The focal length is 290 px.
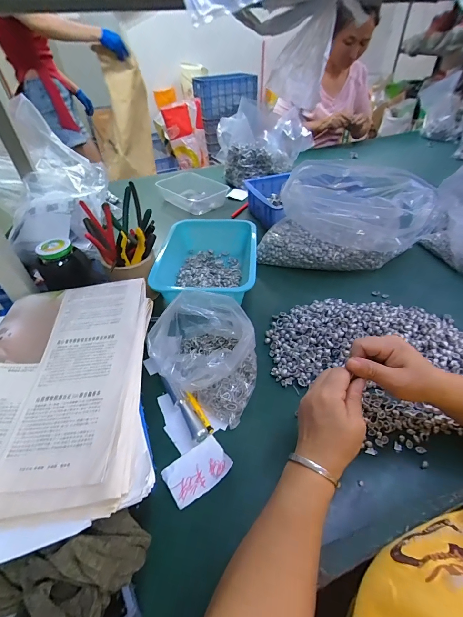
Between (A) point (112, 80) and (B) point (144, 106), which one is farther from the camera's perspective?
(B) point (144, 106)

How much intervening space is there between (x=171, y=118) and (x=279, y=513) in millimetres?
2163

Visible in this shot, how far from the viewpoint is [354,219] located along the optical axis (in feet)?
1.743

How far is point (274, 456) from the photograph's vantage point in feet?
1.226

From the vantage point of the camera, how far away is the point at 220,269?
25.41 inches

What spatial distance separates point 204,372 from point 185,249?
389 millimetres

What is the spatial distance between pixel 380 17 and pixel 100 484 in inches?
47.89

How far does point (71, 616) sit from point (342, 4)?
2.222 feet

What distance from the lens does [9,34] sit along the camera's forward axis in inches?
51.34

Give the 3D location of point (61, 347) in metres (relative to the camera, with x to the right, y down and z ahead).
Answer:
(-0.211, 0.049, 0.366)

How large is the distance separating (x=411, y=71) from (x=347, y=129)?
3.660ft

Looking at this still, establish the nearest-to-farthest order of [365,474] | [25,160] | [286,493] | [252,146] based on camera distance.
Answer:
[286,493] < [365,474] < [25,160] < [252,146]

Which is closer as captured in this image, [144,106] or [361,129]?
[361,129]

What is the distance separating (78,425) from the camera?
299 millimetres

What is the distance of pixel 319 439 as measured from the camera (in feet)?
0.965

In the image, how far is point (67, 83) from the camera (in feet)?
5.279

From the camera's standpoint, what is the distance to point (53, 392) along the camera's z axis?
32.7 centimetres

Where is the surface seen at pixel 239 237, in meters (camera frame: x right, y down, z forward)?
(0.019, -0.164, 0.683)

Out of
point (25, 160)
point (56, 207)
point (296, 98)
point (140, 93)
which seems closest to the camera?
point (296, 98)

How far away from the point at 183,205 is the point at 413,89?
1872mm

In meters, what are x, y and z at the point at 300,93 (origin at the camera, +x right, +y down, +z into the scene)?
(0.090, -0.278, 0.381)

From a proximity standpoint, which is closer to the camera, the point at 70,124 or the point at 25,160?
the point at 25,160

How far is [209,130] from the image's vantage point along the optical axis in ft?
7.142
